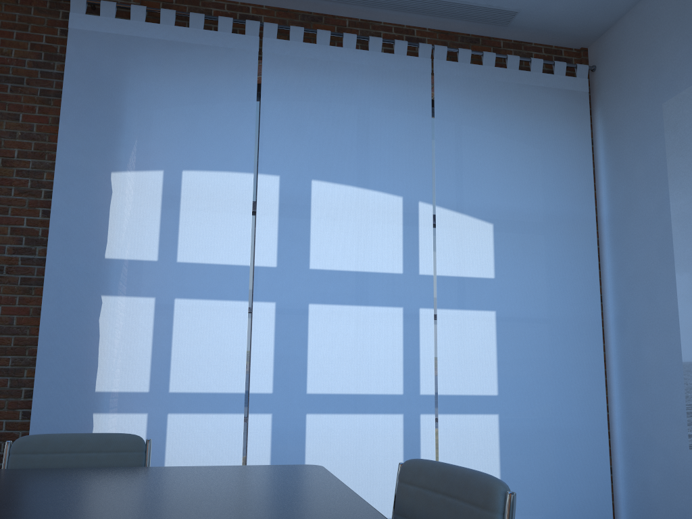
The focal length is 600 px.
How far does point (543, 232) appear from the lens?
4.68 metres

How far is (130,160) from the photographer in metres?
4.10

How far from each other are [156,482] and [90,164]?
9.02 ft

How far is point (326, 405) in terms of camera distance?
13.5 ft

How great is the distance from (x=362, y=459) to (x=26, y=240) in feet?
8.81

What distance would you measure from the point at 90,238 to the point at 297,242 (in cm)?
138

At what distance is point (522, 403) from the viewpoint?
442 cm

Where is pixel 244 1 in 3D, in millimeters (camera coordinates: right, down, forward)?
(-770, -2147, 4564)

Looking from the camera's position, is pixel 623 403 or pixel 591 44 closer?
pixel 623 403

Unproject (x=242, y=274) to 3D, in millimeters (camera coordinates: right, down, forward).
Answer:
(-713, -65, 4142)

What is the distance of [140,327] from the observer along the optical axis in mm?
3944

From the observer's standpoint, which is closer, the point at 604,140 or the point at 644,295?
the point at 644,295

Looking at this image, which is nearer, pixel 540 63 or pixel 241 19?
pixel 241 19

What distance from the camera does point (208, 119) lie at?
4.26m

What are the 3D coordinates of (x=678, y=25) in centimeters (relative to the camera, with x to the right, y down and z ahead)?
(227, -177, 410)

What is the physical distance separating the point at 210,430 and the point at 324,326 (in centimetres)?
103

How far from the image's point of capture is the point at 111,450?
97.6 inches

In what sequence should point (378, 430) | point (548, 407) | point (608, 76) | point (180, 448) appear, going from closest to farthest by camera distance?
point (180, 448) → point (378, 430) → point (548, 407) → point (608, 76)

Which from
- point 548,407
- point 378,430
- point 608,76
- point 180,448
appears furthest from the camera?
point 608,76

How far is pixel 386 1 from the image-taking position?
4.51 metres

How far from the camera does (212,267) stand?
410 cm

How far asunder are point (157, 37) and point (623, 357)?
163 inches

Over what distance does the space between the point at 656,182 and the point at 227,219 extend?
3.04 m
